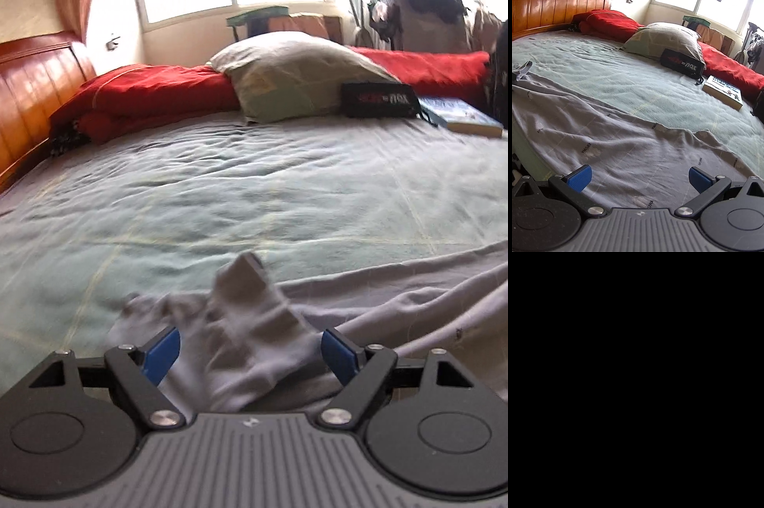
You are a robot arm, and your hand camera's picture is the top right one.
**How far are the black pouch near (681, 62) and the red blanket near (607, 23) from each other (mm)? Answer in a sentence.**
The direct distance between the black pouch near (681, 62) and the red blanket near (607, 23) works out to 620 millimetres.

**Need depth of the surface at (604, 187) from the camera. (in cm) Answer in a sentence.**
Looking through the camera, the surface at (604, 187) is about 17.9 centimetres away.

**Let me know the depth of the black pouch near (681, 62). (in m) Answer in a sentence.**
The black pouch near (681, 62) appears at a camera distance of 0.642 metres.

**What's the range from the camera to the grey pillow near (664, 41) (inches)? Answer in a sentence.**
The z-distance from the camera to the grey pillow near (664, 41) is 27.0 inches.

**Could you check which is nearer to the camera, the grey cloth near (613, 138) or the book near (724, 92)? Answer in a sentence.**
Of the grey cloth near (613, 138) and the book near (724, 92), nearest the camera position is the grey cloth.

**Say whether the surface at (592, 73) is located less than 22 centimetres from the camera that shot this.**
nope

